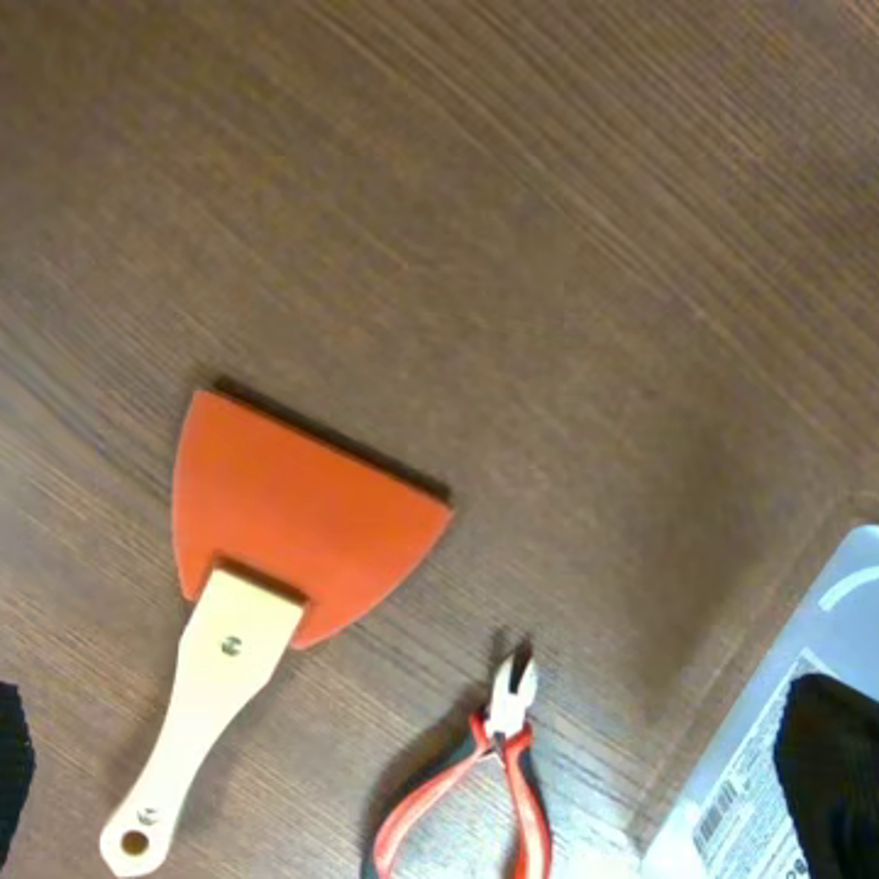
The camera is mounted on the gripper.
For the orange scraper @ (x=306, y=528), the stationary target, which direction must the red-handled pliers @ (x=496, y=728) be moved horizontally in the image? -> left
In this image, would the wooden handle @ (x=242, y=623) be right or left of the red-handled pliers @ (x=496, y=728)? -> left
For moving the red-handled pliers @ (x=496, y=728) to the orange scraper @ (x=306, y=528), state the direction in the image: up or down. -> up
